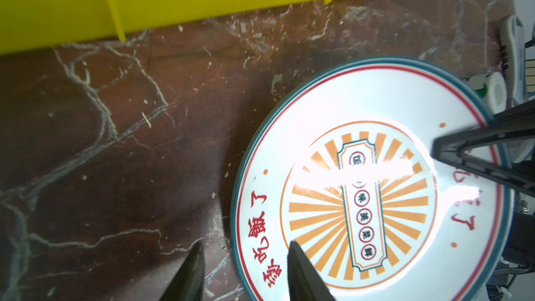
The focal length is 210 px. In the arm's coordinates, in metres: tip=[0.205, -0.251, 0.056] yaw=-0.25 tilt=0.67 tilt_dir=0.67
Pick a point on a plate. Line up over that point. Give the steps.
Plate: pixel (398, 224)
Spot straight below the gripper: (213, 219)
Offset right in the image ≈ 0.140 m
Offset up in the image ≈ -0.013 m
Image right, in the arm's axes = (cos(yaw), sin(yaw)) = (cos(-0.25), sin(-0.25)) = (0.969, -0.247)
Image up, in the arm's axes = (-sin(yaw), cos(yaw)) = (0.247, 0.969)
Move = offset right * image right + offset up * image up = 0.140 * (0.969, -0.247) + (-0.013) * (0.247, 0.969) = (0.132, -0.047) m
Goal = tip + move = (0.205, -0.251) + (0.132, -0.047) = (0.337, -0.298) m
Distance to move = sqrt(0.132^2 + (-0.047)^2) = 0.140 m
Lined up before moving (within 0.02 m)? 0.140 >= 0.02, so no
